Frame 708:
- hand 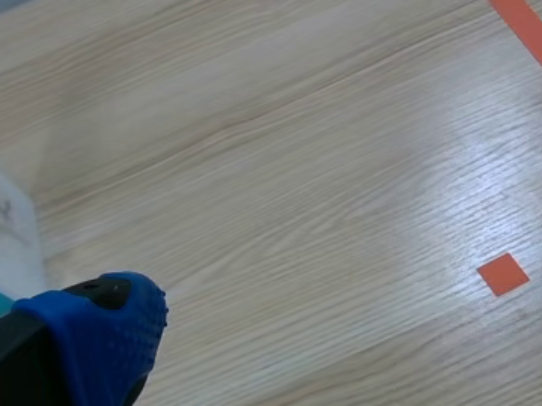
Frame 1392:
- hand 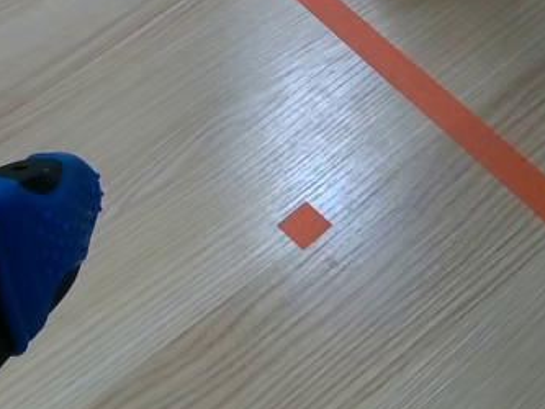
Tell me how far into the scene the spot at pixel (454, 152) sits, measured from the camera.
Somewhere near 332 mm.
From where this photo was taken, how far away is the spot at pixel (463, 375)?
I'd say 289 mm.
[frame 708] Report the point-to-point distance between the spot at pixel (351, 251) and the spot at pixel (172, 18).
Roughly 246 mm.
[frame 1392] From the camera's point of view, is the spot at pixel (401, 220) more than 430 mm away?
no
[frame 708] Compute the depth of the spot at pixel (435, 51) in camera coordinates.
It's roughly 385 mm from the lens.
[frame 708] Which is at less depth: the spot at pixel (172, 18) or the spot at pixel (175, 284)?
The spot at pixel (175, 284) is closer.
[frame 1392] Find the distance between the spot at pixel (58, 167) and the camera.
The depth is 99 mm.
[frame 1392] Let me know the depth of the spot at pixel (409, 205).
It's about 325 mm away.
